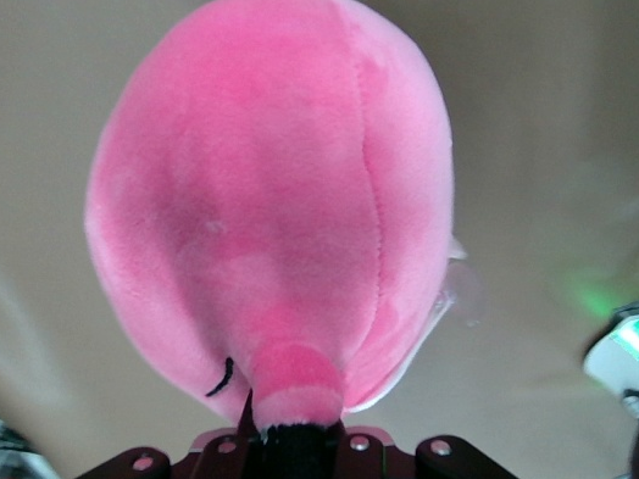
Q1. how far is it the surface at (10, 112) to the surface at (589, 423)
A1. 1229 millimetres

Q2. how far is it the surface at (88, 374) to the surface at (393, 200)
A2. 627 millimetres

Q3. how far is it the surface at (378, 116) to the surface at (228, 10)
A3. 64 millimetres

Q4. What is the depth value of the surface at (88, 374)?
A4. 638 millimetres

Q5. Given the surface at (589, 423) and the surface at (393, 200), return the one farther from the camera.
A5. The surface at (589, 423)

Q6. Report the depth value at the surface at (210, 223).
A6. 144 millimetres

Q7. What depth would a depth sensor at the camera report for the surface at (228, 10)?
A7. 157 millimetres

Q8. Distance from camera: which is greater, the surface at (10, 112) or the surface at (378, 116)?
A8. The surface at (10, 112)

